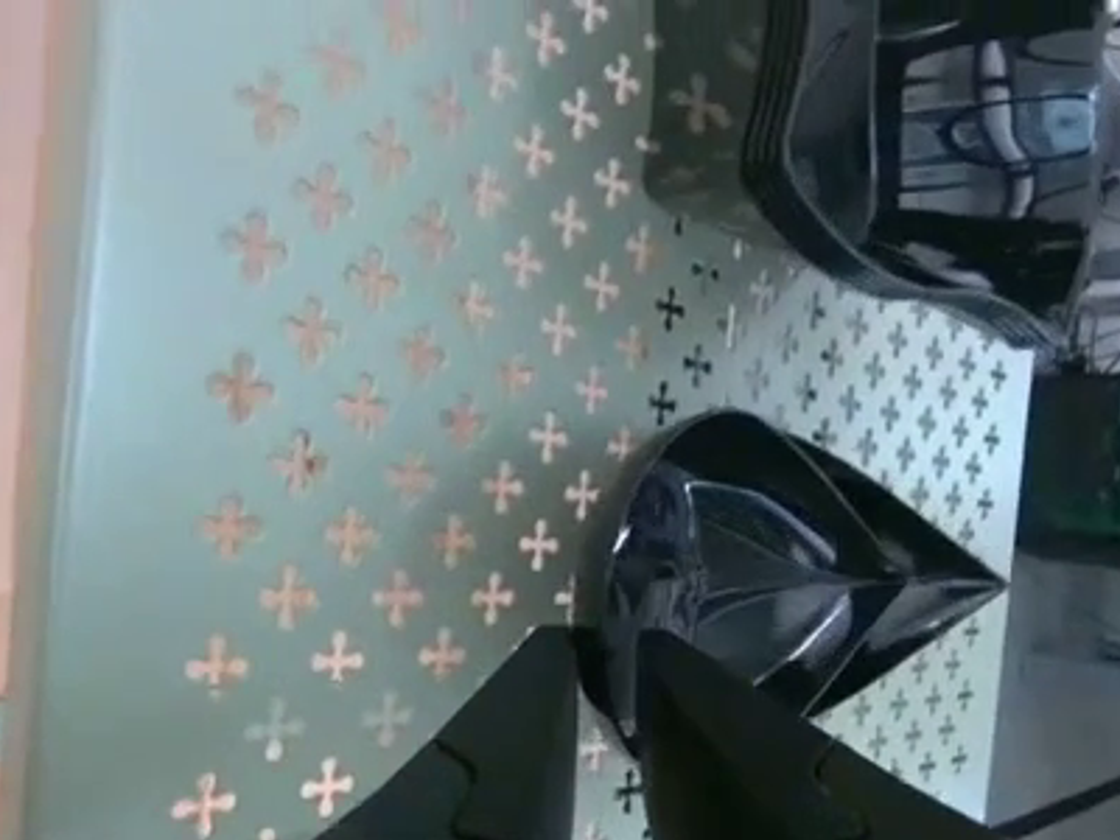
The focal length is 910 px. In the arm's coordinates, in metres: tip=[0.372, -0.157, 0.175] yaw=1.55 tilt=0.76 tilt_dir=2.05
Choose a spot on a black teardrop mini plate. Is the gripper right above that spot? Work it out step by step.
Black teardrop mini plate: pixel (785, 572)
Spot straight below the gripper: (482, 640)
Gap right in the picture ≈ 0.039 m
Gap up in the picture ≈ 0.009 m
Picture right, in the arm's axes = (cos(yaw), sin(yaw)) = (cos(1.55), sin(1.55)) = (0.021, 1.000)
Picture up, in the arm's axes = (-sin(yaw), cos(yaw)) = (-1.000, 0.021)
Move = gap right × picture right + gap up × picture up = 0.039 × (0.021, 1.000) + 0.009 × (-1.000, 0.021) = (-0.008, 0.039) m
Target = tip + move = (0.372, -0.157) + (-0.008, 0.039) = (0.364, -0.118) m
Distance to move = √((-0.008)² + 0.039²) = 0.040 m
Lined up (within 0.02 m)? 0.040 ≥ 0.02, so no
